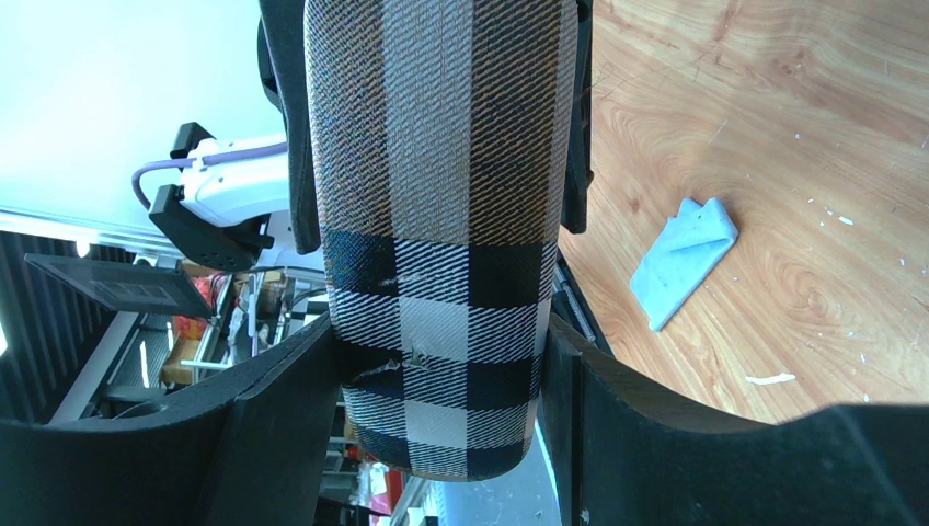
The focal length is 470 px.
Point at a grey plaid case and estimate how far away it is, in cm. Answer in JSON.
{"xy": [439, 77], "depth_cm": 9.6}
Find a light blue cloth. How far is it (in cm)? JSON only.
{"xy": [695, 241], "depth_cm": 36.9}
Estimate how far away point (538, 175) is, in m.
0.104
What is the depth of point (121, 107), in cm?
73.6
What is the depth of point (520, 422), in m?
0.086
